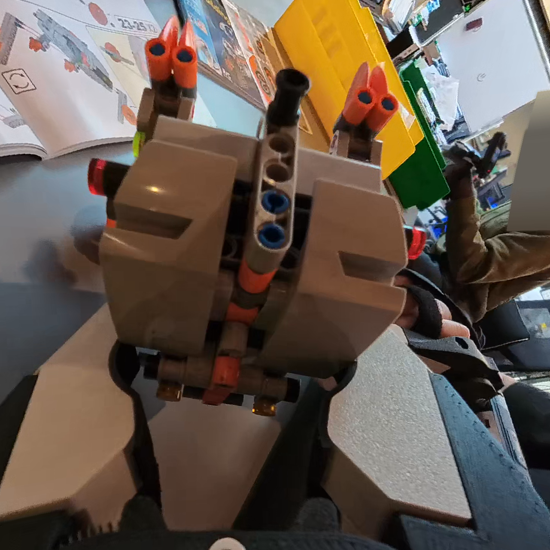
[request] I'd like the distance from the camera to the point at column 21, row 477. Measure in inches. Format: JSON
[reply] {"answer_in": 2}
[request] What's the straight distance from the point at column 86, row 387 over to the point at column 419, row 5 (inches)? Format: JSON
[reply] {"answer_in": 278}
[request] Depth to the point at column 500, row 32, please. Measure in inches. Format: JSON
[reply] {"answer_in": 132}
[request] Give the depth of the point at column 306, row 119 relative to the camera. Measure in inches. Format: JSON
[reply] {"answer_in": 22}
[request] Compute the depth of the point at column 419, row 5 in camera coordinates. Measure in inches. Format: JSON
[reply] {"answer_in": 225}
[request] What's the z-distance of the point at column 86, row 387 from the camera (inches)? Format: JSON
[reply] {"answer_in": 3}
